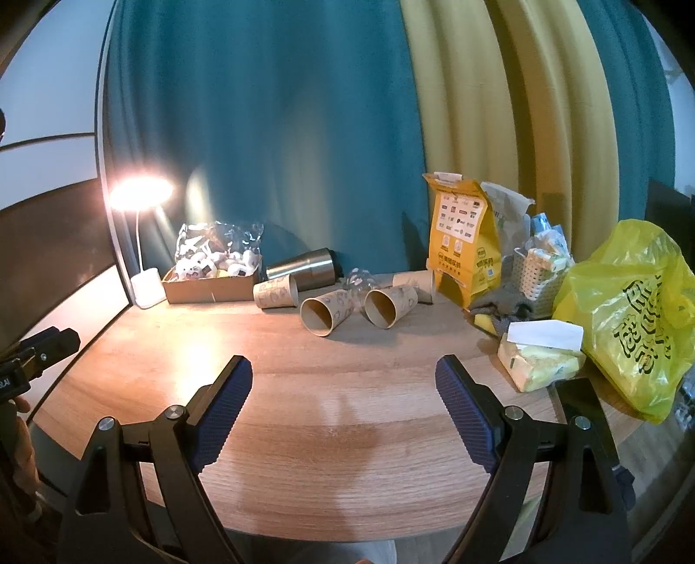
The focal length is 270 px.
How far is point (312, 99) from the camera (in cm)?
49.8
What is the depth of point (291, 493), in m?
0.209
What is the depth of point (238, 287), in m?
0.581
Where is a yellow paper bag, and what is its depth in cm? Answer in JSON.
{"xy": [464, 245], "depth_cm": 45.9}
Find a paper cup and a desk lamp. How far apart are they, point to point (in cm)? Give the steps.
Paper cup: at (319, 320), depth ≈ 49.9 cm
Desk lamp: at (136, 195), depth ≈ 46.0 cm
Difference across the image ≈ 52.1 cm
Depth difference = 49.9 − 46.0 = 3.9 cm
Straight-line distance = √(difference across the image² + depth difference²) = √(52.1² + 3.9²) = 52.2 cm
